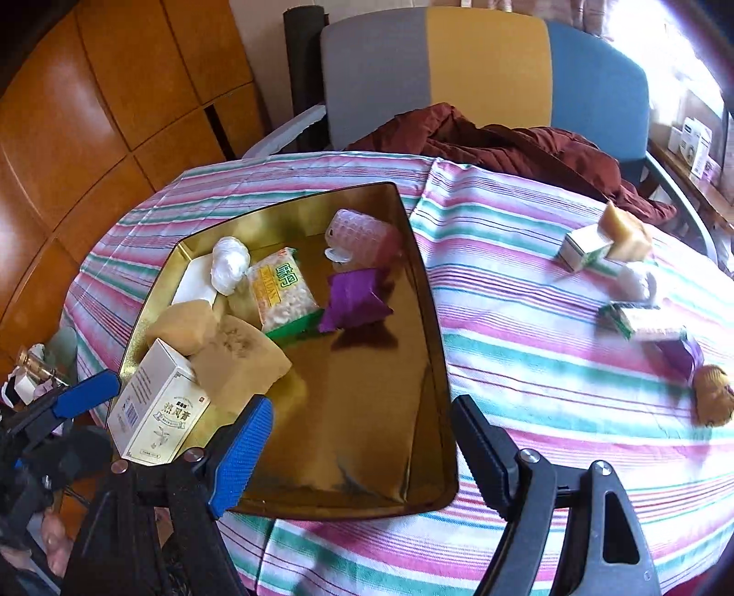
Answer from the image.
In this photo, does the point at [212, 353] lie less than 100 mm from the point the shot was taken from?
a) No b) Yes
a
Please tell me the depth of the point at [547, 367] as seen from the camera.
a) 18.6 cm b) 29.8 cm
a
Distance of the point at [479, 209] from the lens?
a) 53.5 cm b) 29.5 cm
b
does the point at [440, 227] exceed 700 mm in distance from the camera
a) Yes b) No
b
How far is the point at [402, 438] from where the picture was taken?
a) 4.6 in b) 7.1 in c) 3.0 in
b
